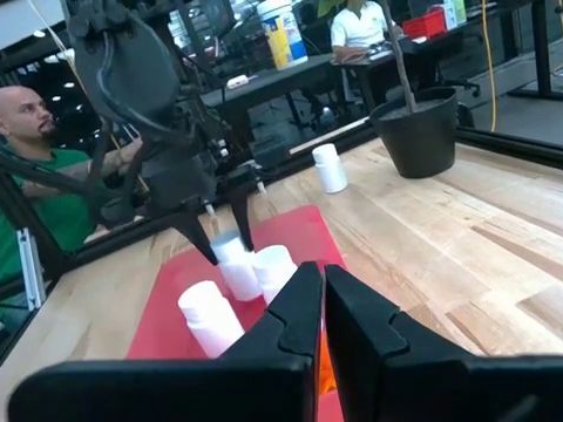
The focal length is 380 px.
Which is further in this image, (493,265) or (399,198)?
(399,198)

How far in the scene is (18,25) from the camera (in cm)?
357.4

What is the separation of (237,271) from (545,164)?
39.3cm

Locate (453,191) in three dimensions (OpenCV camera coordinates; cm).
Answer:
(21.7, -2.4, 47.3)

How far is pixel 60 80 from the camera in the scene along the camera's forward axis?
368.9cm

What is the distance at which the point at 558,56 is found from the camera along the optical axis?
11.420ft

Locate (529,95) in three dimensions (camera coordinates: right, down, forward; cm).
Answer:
(221.0, -103.0, 329.9)

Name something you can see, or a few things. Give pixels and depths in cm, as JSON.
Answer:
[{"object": "stray bottle", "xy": [329, 167], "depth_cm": 60.8}]

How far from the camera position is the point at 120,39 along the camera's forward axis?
258mm

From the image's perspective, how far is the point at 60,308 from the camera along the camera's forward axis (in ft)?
2.043

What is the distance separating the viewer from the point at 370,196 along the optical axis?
55.1 cm

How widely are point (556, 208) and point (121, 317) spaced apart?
53.5 centimetres

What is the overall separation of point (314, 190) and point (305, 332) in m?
0.600

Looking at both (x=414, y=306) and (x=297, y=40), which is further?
(x=297, y=40)

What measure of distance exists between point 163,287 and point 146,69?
0.794 ft

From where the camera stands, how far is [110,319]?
52.2cm

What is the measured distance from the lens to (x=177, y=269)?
0.443 metres
